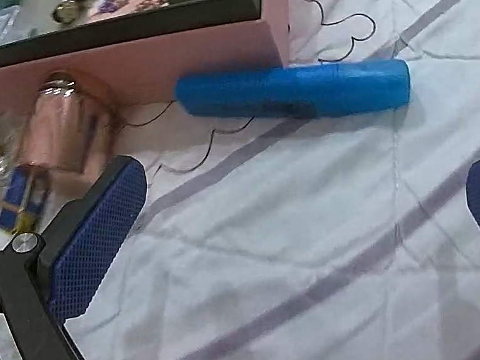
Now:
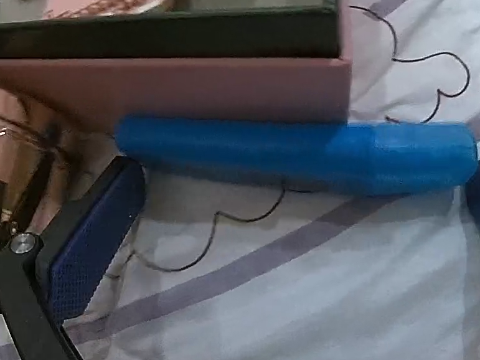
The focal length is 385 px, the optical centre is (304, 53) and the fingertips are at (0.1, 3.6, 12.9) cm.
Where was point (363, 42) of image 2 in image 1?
[302, 16]
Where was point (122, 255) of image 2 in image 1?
[153, 170]
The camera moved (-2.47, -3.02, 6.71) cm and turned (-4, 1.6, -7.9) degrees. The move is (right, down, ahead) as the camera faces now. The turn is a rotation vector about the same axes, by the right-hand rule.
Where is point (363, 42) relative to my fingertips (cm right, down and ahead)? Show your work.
In image 1: (302, 16)
Lens distortion: small
With the camera's turn undone = (302, 16) rotated by (4, -1.6, 7.9) degrees = (298, -12)
Shift in x = 298 - 363 = -65 px
Pixels from centre = 298 - 304 = -6 px
Depth = (focal length * move right - pixels from centre * move ahead) / shift = (385 * (-2.47) - (-6) * 6.71) / (-65) = (-950.95 - (-40.26)) / (-65) = -910.69 / (-65) = 14.0 cm
Right of the camera = (x - centre x) * depth / focal length = (363 - 304) * 14.0 / 385 = 2.1 cm
Down from the camera = (y - centre y) * depth / focal length = (42 - 53) * 14.0 / 385 = -0.4 cm
Offset = (right, down, depth) - fingertips = (2.1, -0.4, 14.0) - (0.1, 3.6, 12.9) = (2.0, -4.0, 1.1) cm
Between the fingers? no
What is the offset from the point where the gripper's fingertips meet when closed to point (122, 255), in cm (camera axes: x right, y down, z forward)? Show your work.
In image 1: (153, 170)
Lens distortion: too large to triangulate
Depth by eye ~ 9.8 cm
Right of the camera ~ -5.7 cm
Down from the camera ~ 6.3 cm
Offset = (right, down, depth) - fingertips = (-5.7, 6.3, 9.8) - (0.1, 3.6, 12.9) = (-5.8, 2.7, -3.1) cm
Between the fingers? no
